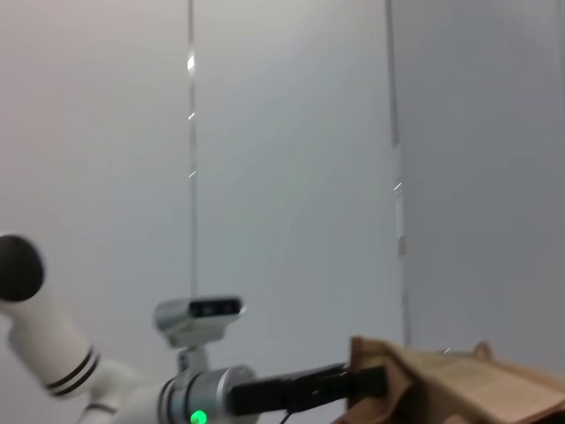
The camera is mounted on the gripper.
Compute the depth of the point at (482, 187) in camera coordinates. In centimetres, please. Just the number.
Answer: 84.2
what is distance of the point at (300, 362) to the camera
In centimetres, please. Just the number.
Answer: 95.2
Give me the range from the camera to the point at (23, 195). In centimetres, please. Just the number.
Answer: 83.3
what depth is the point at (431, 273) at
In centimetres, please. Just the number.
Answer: 95.0
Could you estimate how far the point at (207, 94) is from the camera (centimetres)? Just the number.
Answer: 95.7
